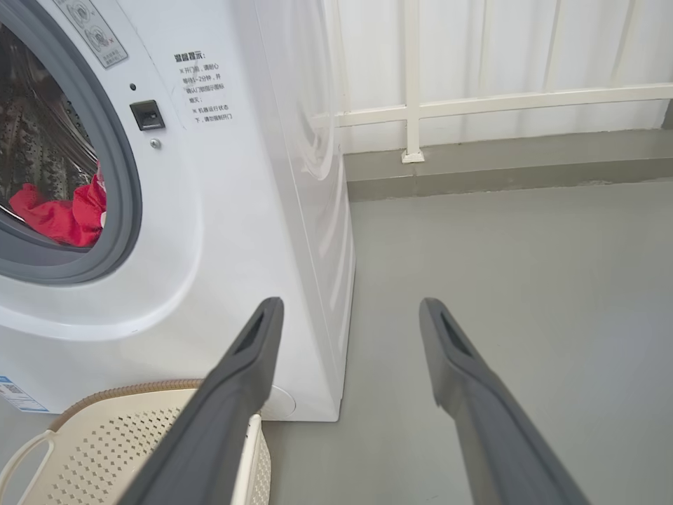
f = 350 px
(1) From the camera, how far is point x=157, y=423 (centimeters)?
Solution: Around 47.1 cm.
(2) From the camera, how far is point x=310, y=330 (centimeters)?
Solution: Around 36.5 cm.
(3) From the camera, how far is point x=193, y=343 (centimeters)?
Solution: Around 39.5 cm.
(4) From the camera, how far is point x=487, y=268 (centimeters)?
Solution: Around 71.2 cm.
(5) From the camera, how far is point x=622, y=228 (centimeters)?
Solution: Around 74.4 cm.
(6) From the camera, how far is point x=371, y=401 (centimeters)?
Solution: Around 51.0 cm.
